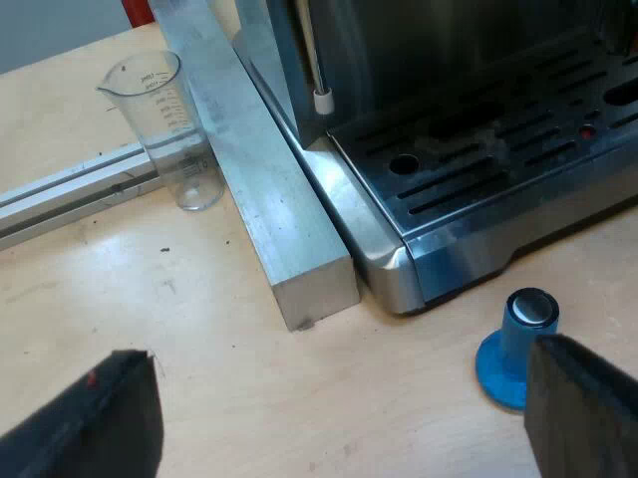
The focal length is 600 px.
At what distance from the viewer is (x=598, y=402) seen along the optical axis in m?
0.091

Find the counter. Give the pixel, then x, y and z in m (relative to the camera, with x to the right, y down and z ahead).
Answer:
[219,349], at (-0.070, 0.062, 0.394)

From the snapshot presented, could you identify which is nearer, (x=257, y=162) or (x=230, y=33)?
(x=257, y=162)

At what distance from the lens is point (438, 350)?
367 mm

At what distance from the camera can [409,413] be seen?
13.55 inches

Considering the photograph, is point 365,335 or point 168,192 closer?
point 365,335

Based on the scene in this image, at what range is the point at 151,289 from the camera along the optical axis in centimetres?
43.6

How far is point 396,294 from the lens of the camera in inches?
14.17

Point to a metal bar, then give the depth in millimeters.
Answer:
(259, 189), 407 millimeters

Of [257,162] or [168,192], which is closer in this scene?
[257,162]

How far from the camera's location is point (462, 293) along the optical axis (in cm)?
38.9

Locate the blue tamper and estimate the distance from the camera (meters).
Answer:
(518, 344), 0.303 meters

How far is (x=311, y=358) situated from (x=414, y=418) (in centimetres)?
7.4

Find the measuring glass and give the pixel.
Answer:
[164, 119]

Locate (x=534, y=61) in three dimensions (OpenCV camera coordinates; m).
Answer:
(0.149, -0.139, 0.436)

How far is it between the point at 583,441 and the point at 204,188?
0.402 meters

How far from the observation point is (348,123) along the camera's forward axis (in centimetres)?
42.2

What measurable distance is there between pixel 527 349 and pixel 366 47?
21.3cm

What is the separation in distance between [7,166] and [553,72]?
46.8cm

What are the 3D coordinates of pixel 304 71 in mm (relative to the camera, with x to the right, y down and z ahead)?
(-14, -117, 386)

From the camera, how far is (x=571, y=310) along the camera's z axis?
369mm

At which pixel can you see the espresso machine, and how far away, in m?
[478, 149], 0.389 m
